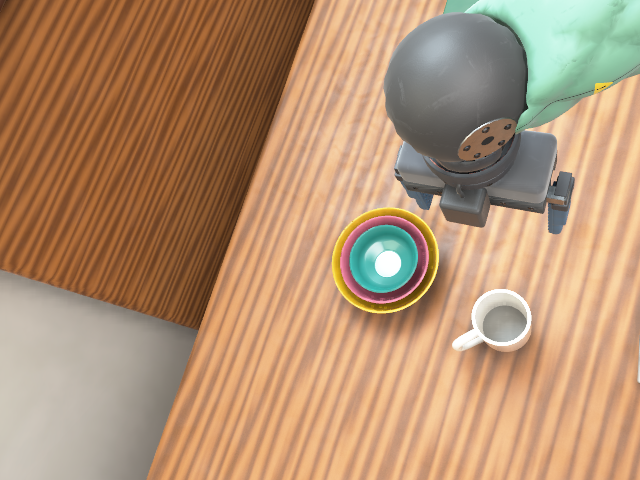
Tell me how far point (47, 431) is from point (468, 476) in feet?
2.72

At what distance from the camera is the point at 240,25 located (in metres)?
1.07

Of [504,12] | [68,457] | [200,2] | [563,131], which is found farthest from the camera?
[68,457]

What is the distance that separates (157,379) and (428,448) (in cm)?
85.8

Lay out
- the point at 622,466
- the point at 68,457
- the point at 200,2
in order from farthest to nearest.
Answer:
1. the point at 68,457
2. the point at 200,2
3. the point at 622,466

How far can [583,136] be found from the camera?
813 mm

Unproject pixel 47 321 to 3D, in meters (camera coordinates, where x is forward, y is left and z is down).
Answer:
(1.101, 0.504, 0.151)

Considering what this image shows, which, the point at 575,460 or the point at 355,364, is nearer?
the point at 575,460

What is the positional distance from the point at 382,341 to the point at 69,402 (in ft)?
2.35

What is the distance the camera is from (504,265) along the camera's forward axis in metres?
0.80

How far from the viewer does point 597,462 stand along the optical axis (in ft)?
2.27

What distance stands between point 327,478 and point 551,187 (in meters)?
0.52

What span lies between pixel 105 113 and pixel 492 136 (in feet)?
2.09

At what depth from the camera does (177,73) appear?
0.94 metres

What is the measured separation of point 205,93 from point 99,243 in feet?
1.05

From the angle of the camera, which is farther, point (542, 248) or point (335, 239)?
point (335, 239)

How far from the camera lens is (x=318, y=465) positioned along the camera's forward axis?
0.80 m

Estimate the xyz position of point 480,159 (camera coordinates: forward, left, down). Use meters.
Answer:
(0.373, -0.101, -0.050)

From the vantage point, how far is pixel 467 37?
326mm

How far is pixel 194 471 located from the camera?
864 millimetres

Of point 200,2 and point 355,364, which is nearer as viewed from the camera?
point 355,364

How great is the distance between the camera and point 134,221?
923mm

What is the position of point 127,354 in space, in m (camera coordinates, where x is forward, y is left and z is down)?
(1.318, 0.427, 0.254)
